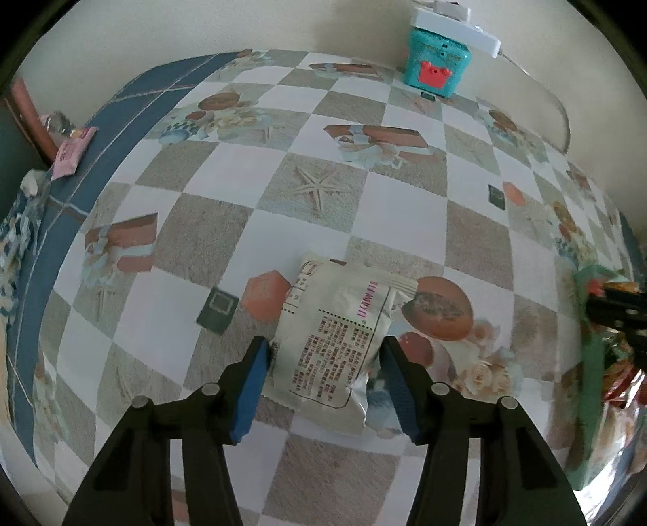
what is distance of the point at (256, 359) to the camera Answer: approximately 9.5 cm
What depth would a depth sensor at the camera report for the point at (186, 119)? Answer: approximately 20.2 cm
More than 30 cm between the camera and the point at (317, 236)? Answer: no
Under 45 cm from the camera, the point at (239, 88)? Answer: yes
For this image, determine the depth of the point at (157, 374). Answer: approximately 12.0 cm
Which is the closer of the two, the point at (394, 127) or the point at (361, 415)? Answer: the point at (361, 415)
Distance, the point at (256, 359) to the point at (361, 415)? Answer: approximately 5.3 cm
